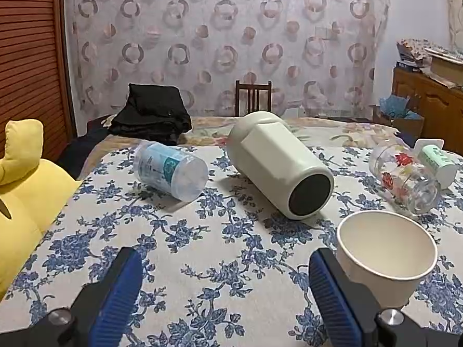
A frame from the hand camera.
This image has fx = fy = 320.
Suppose the paper cup got nudged directly toward the bottle at pixel (167, 169). Would it move to the left or right in the image?
left
From the viewpoint of someone facing the lens, which side is the paper cup on when compared to the bottle at pixel (167, 169), left or right?
left
Which of the paper cup or the bottle at pixel (167, 169) could the wrist camera touch with a shorter straight move?
the paper cup
For a loop over y counting down from height-1 in top-left-origin pixel coordinates, which is reached first, the bottle at pixel (167, 169) or the paper cup?
the paper cup
Suppose a depth-based mist overlay is applied to the picture. Which of the paper cup or the bottle at pixel (167, 169) would be hidden less by the mist?
the paper cup
If the photo were read like a map with north at the top, which of the paper cup or the bottle at pixel (167, 169) would be further south?
the paper cup
